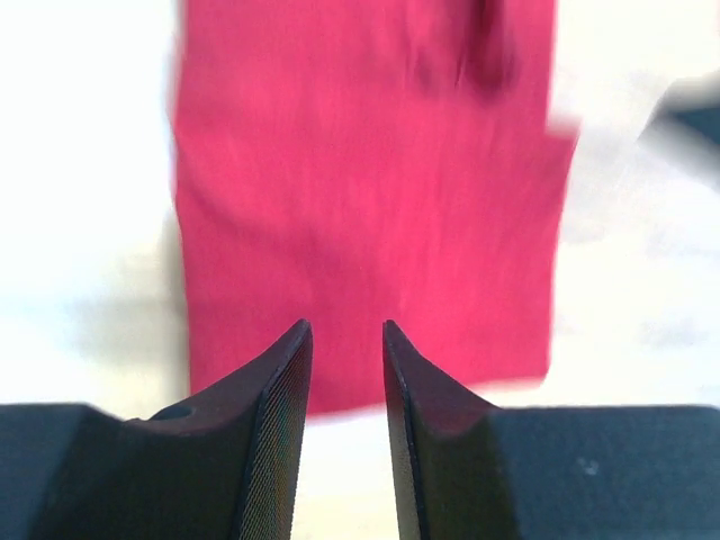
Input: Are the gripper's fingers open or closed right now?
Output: The gripper is open, with a gap between its two fingertips.
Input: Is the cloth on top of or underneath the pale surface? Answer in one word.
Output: On
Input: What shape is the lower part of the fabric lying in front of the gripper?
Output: It is roughly rectangular, with a slightly slanted bottom edge.
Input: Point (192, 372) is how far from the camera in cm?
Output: 22.7 centimeters.
